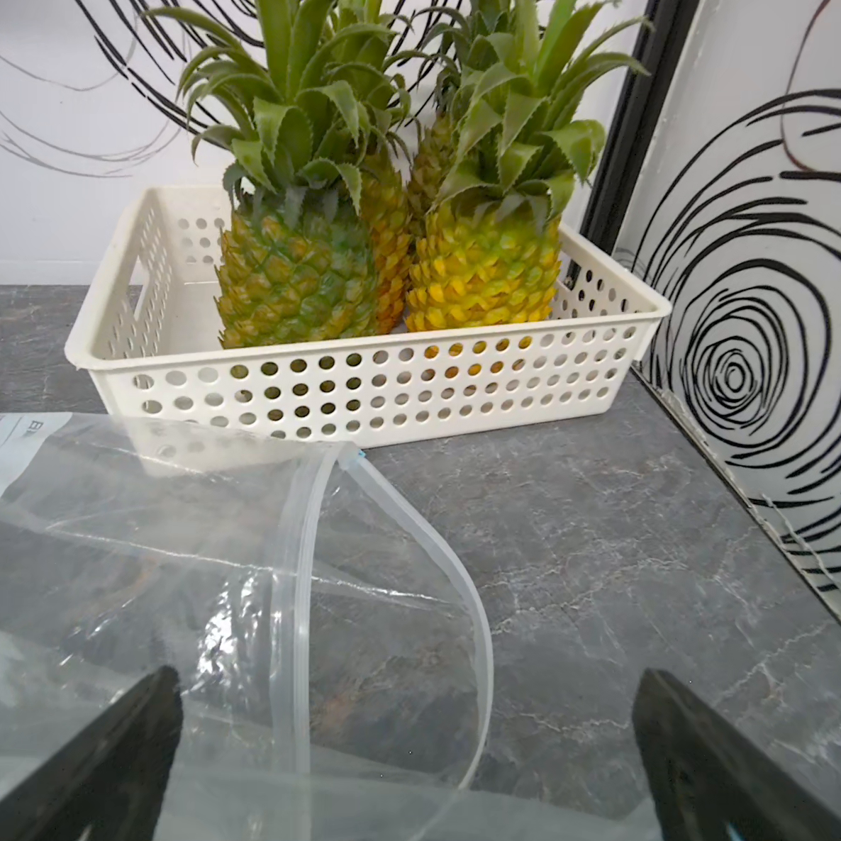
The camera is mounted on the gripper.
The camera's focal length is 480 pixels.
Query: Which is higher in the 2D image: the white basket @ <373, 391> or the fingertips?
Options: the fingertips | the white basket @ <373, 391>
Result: the white basket @ <373, 391>
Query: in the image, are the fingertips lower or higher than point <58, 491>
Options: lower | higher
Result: lower
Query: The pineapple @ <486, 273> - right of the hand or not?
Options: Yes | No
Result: Yes
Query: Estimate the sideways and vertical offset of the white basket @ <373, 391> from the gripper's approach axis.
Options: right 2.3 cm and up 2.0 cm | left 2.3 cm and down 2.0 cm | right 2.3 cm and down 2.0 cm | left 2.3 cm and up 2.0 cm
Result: left 2.3 cm and down 2.0 cm
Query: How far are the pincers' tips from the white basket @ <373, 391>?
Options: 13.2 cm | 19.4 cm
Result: 19.4 cm
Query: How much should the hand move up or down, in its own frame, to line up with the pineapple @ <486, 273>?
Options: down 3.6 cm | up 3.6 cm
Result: up 3.6 cm
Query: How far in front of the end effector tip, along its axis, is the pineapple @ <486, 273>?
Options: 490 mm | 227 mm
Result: 227 mm
